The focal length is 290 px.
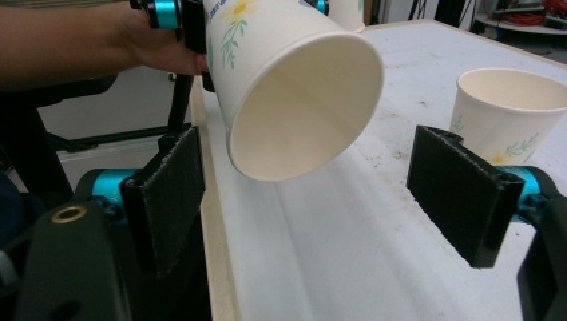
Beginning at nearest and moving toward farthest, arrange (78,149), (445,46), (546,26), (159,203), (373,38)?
1. (159,203)
2. (445,46)
3. (373,38)
4. (78,149)
5. (546,26)

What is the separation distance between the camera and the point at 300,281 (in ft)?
0.61

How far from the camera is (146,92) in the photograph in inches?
72.68

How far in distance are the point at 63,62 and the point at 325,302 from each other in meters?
0.33

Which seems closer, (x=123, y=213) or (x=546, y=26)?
(x=123, y=213)

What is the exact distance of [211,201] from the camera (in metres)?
0.24

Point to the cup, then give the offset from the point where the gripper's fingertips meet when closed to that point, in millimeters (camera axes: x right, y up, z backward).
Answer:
[508, 114], offset (138, 36, -75)

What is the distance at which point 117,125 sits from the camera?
154.6 cm

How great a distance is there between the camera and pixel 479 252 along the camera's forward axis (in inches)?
2.98

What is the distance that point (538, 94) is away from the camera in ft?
0.71

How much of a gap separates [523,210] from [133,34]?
0.972 feet

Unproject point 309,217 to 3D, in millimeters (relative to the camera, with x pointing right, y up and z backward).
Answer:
(20, -44, -226)

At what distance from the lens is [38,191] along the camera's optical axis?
1.457ft

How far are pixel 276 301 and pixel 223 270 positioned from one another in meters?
0.04

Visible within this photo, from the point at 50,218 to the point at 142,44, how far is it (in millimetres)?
247

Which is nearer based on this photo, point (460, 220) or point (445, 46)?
point (460, 220)

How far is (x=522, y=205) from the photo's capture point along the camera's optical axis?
7.6 cm

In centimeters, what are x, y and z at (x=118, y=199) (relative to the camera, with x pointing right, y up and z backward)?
(-4.4, -1.1, -7.7)
